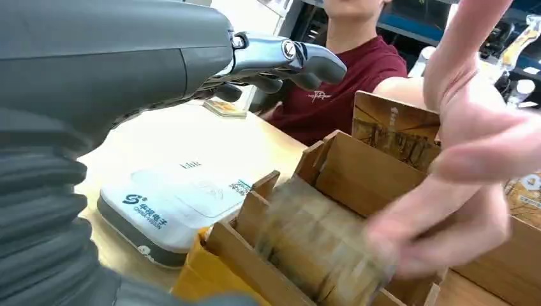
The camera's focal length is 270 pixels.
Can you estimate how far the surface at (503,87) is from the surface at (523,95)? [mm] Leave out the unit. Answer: 96
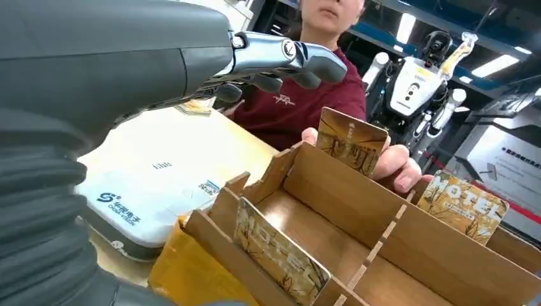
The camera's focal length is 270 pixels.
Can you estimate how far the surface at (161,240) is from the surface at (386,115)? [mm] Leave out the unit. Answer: 1723
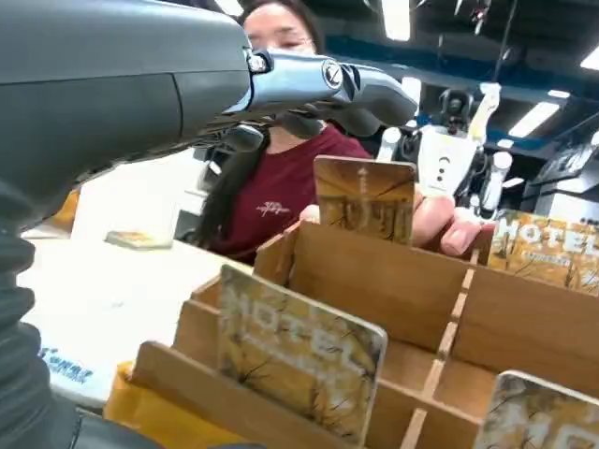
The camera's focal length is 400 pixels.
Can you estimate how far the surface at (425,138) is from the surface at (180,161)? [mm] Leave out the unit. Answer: 1299
